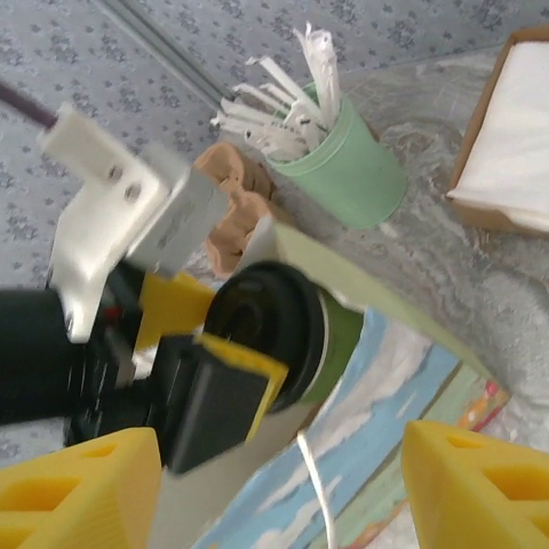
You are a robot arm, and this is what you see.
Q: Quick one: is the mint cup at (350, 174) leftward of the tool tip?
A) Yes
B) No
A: B)
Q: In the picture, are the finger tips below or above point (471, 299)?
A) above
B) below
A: B)
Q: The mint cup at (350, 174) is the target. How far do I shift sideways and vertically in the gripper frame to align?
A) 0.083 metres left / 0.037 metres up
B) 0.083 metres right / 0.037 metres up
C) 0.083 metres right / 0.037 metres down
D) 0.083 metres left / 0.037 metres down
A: C)
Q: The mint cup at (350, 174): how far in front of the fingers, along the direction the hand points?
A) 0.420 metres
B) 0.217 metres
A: A)
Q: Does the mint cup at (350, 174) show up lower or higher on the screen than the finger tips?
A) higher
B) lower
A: A)
